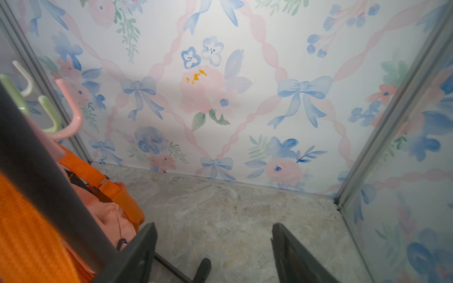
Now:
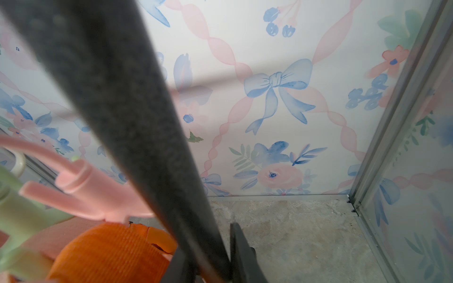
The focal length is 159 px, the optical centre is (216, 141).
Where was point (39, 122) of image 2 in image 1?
[85, 74]
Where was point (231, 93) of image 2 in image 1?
[266, 89]
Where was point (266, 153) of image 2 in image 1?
[278, 147]
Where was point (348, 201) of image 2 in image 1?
[334, 202]
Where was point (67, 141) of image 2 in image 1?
[103, 98]
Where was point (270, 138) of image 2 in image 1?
[286, 134]
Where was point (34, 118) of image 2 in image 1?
[83, 69]
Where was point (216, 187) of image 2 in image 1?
[226, 171]
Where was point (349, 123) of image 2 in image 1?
[348, 134]
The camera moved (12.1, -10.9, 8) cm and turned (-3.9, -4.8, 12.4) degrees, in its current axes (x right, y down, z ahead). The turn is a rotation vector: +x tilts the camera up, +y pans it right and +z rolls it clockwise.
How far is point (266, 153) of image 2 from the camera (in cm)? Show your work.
In image 1: (278, 147)
Lens distortion: small
With the camera's turn undone = (278, 147) rotated by (3.9, 4.8, -12.4) degrees = (293, 121)
Parallax in y = 121 - 153 = -32 px
Pixels from centre = 121 - 141 = -20 px
Depth = (focal length × move down - pixels from centre × move ahead) / parallax = (159 × (-10.9) - (-20) × 8) / (-32) = (-1733.1 - (-160)) / (-32) = -1573.1 / (-32) = 49.2 cm
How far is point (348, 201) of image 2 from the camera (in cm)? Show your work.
In image 1: (334, 202)
Lens distortion: small, but non-square pixels can throw off triangulation
Depth by eye ≈ 51.3 cm
